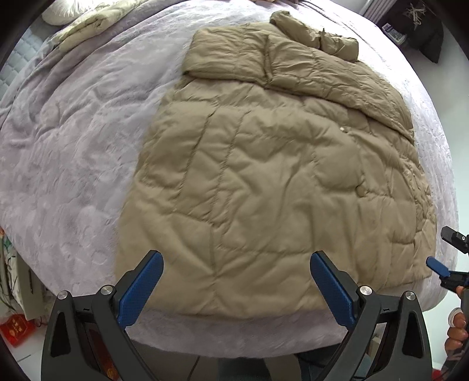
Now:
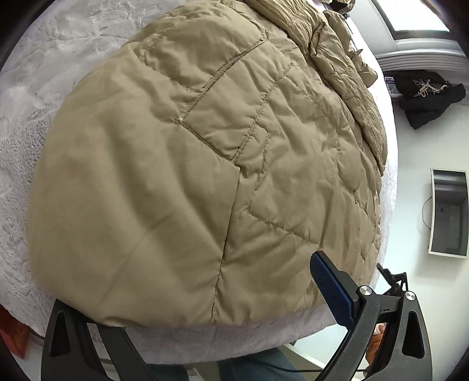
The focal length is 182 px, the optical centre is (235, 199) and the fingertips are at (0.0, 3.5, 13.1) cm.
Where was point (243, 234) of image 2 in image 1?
[221, 260]
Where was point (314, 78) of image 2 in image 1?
[278, 104]
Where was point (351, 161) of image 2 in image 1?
[334, 164]
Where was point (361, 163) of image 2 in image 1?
[363, 152]
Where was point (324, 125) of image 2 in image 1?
[291, 148]
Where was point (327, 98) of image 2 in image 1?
[285, 123]
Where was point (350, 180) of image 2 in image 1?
[339, 183]
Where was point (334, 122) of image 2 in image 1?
[303, 138]
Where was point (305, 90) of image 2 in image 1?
[260, 132]
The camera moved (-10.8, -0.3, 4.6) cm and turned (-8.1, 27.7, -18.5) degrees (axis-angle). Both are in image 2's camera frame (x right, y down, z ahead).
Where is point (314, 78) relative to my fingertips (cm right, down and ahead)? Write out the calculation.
In image 1: (278, 104)
Lens distortion: too large to triangulate
Estimated depth ≈ 17.2 cm
Right of the camera ≈ 9.8 cm
Down from the camera ≈ -15.1 cm
Offset = (right, down, depth) - fingertips = (9.8, -15.1, 17.2) - (0.0, 3.5, 13.1) = (9.8, -18.6, 4.1) cm
Between the fingers? no
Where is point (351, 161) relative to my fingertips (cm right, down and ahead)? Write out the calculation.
In image 1: (334, 164)
Lens distortion: significant, but it mostly cancels in the depth
Corrected for the turn = (334, 164) rotated by (8.1, -27.7, 18.5) degrees = (249, 160)
Shift in x = 249 - 351 = -102 px
Pixels from centre = 249 - 235 = 14 px
Depth = (focal length · move right - pixels from centre · move ahead) / shift = (182 · (-10.8) - 14 · 4.6) / (-102) = (-1965.6 - 64.4) / (-102) = -2030 / (-102) = 19.9 cm
Right of the camera ≈ 15.1 cm
Down from the camera ≈ -5.0 cm
Offset = (right, down, depth) - fingertips = (15.1, -5.0, 19.9) - (0.0, 3.5, 13.1) = (15.1, -8.5, 6.8) cm
Between the fingers? no
